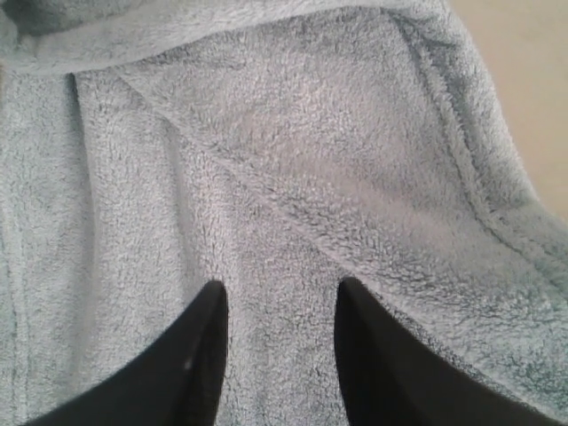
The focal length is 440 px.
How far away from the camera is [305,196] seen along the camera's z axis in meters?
0.192

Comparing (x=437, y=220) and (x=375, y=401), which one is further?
(x=437, y=220)

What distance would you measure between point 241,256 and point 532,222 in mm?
120

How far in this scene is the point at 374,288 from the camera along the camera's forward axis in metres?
0.183

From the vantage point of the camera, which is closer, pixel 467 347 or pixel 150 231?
pixel 467 347

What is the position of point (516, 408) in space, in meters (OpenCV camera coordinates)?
(0.033, 0.031, 0.063)

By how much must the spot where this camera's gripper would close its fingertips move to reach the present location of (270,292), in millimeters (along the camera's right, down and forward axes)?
(-5, 12, 75)

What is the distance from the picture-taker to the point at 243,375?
19.7 centimetres

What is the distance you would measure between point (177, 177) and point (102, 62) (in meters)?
0.070

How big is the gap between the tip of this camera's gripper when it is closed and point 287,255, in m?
0.074

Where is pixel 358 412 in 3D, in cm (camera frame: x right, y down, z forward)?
(1.5, 4.4, 9.0)

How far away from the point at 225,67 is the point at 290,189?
0.214 feet

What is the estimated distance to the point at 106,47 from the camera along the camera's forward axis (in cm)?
21.7

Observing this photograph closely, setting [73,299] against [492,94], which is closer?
[492,94]

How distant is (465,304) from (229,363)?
0.341 ft

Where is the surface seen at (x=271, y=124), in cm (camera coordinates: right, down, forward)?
(-0.5, -3.2, 19.8)

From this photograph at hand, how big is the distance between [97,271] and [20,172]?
0.222ft

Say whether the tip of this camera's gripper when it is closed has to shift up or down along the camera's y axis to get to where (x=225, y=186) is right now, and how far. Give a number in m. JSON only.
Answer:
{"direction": "up", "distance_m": 0.035}

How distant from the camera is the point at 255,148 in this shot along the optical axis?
0.653ft

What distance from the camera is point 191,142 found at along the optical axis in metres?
0.207

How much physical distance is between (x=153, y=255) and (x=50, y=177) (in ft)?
0.230

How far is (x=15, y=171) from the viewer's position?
0.754 feet

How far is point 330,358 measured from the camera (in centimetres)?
18.7

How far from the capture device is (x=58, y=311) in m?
0.221

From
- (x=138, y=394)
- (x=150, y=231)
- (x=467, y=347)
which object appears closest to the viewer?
(x=138, y=394)

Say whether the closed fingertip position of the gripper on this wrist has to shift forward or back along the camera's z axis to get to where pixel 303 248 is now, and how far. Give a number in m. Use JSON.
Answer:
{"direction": "forward", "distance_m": 0.072}

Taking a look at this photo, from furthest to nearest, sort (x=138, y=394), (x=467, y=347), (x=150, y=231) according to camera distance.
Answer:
(x=150, y=231)
(x=467, y=347)
(x=138, y=394)
